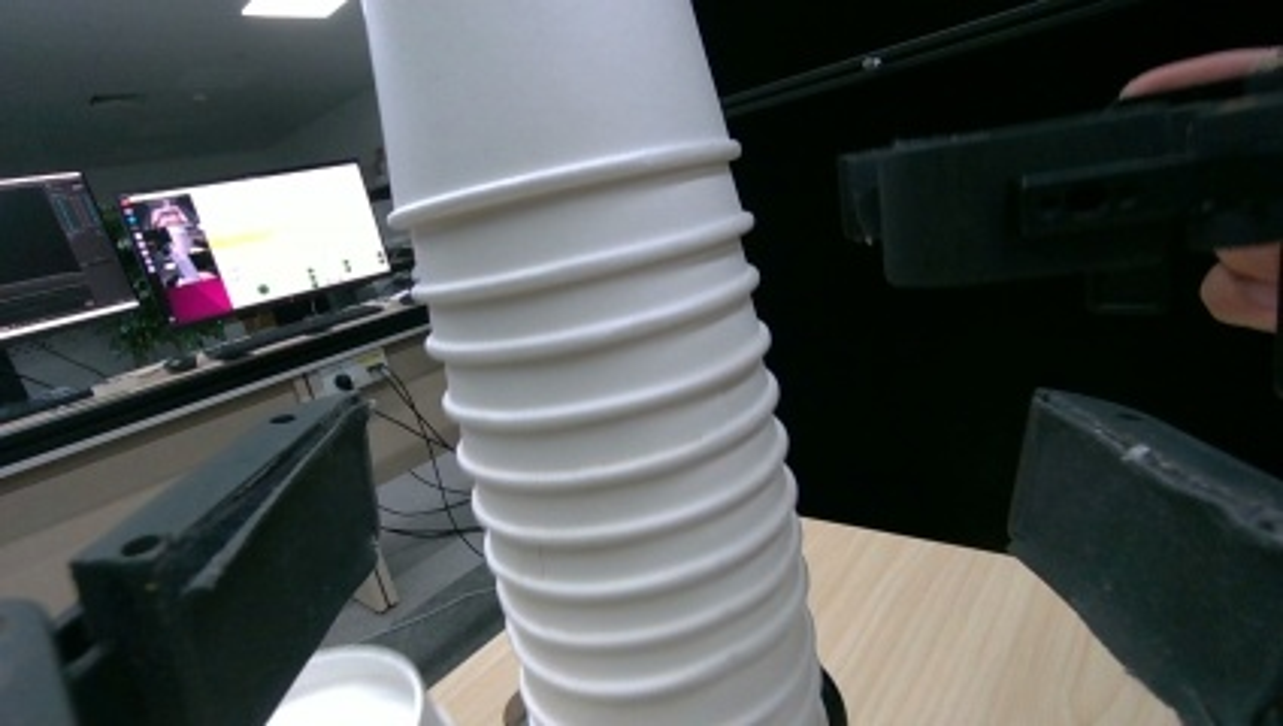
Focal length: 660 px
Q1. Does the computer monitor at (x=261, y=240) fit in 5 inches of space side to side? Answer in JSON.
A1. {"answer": false}

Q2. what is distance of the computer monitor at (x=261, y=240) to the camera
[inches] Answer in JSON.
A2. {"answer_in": 65.7}

